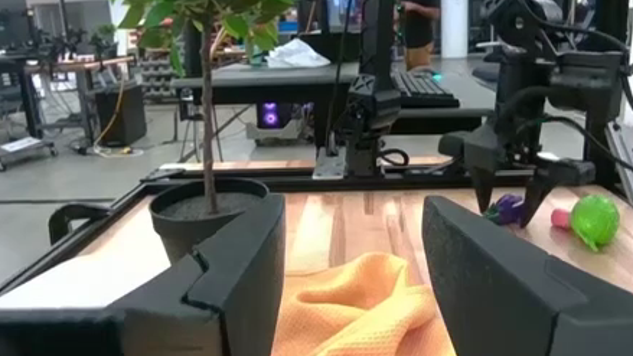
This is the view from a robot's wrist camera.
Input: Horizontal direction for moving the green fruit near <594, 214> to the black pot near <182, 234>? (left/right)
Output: Left.
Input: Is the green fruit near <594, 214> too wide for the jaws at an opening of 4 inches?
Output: No.
